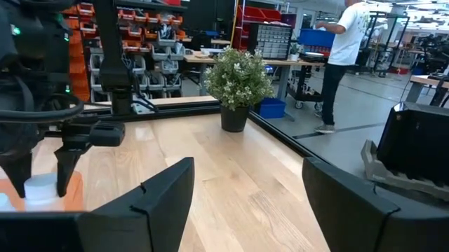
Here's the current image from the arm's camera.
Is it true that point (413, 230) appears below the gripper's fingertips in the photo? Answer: Yep.
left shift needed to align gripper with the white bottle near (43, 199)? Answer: Yep.
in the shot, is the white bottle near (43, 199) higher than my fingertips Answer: Nope.
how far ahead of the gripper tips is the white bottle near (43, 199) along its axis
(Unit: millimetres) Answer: 132
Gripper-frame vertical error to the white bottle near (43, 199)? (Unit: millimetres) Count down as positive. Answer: 125
